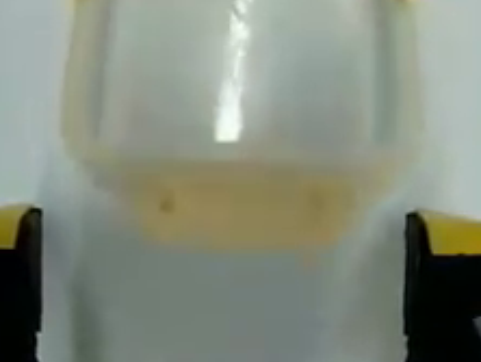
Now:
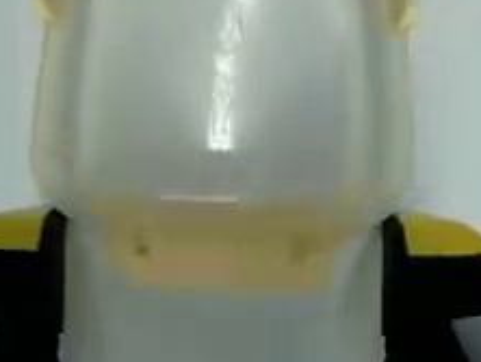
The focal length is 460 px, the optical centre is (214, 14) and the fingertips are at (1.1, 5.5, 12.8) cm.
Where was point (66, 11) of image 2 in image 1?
out of view
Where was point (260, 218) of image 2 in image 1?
[278, 177]
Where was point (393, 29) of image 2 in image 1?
[400, 5]
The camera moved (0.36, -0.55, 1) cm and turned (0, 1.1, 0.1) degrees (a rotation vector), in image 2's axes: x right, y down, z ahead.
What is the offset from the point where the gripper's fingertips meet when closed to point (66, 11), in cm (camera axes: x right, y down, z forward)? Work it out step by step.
Same point in image 1: out of view, so can't triangulate
Estimated depth ≈ 13.4 cm
Right of the camera ≈ -4.5 cm
Down from the camera ≈ -0.1 cm
Offset = (right, down, depth) - fingertips = (-4.5, -0.1, 13.4) - (1.1, 5.5, 12.8) = (-5.6, -5.6, 0.6) cm
Would the fingertips close on that exact spot? no
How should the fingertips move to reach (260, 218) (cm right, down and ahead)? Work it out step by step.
Same point in image 1: (278, 177)
Lens distortion: too large to triangulate
Estimated depth ≈ 11.0 cm
Right of the camera ≈ 1.2 cm
Down from the camera ≈ 5.3 cm
Offset = (right, down, depth) - fingertips = (1.2, 5.3, 11.0) - (1.1, 5.5, 12.8) = (0.1, -0.2, -1.8) cm
Would the fingertips close on that exact spot? yes
